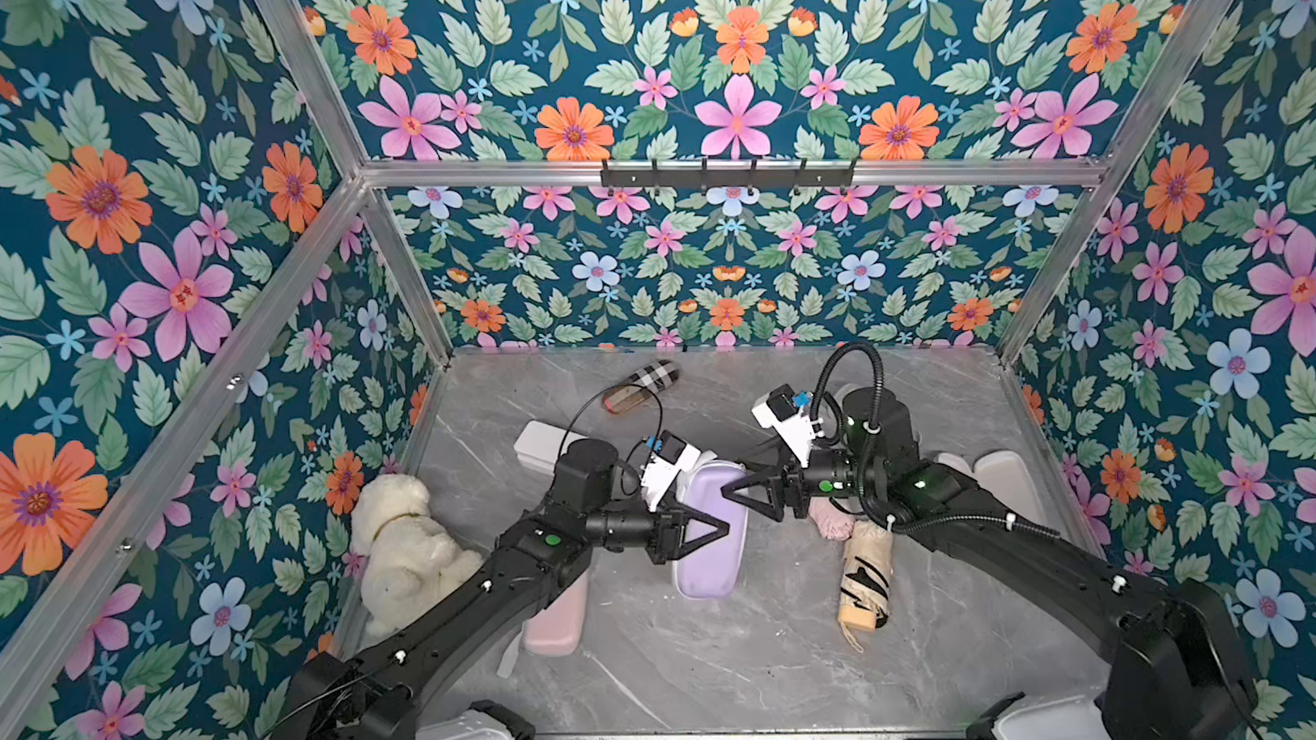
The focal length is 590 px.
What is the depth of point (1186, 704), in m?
0.422
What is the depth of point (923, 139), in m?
0.927
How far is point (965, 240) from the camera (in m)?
1.067
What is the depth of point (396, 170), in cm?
95.4
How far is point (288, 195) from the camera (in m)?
0.822
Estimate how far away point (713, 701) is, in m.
0.813
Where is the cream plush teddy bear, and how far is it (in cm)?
(412, 566), 82.7 cm
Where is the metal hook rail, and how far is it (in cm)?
(653, 178), 93.6 cm
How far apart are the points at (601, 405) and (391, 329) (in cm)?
40.7
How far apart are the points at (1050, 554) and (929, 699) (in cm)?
41.4
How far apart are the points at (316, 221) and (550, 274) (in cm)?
38.3
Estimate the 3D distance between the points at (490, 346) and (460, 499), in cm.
38.2
